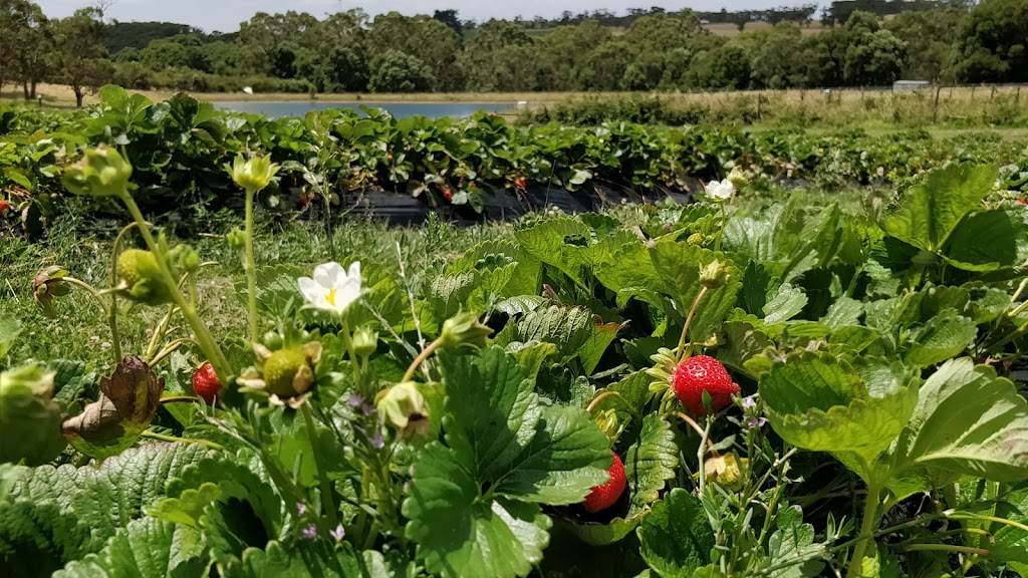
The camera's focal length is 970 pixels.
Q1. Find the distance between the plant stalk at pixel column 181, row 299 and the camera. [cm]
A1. 32.1

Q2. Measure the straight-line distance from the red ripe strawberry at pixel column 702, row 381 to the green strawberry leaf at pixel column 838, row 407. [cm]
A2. 8.5

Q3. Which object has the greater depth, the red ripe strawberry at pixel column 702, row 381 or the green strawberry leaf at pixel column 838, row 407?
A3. red ripe strawberry

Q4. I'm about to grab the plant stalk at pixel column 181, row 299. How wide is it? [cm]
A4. 0.3

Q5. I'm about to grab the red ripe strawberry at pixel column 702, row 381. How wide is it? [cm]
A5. 2.9

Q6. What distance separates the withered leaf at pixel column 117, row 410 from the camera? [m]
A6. 0.401

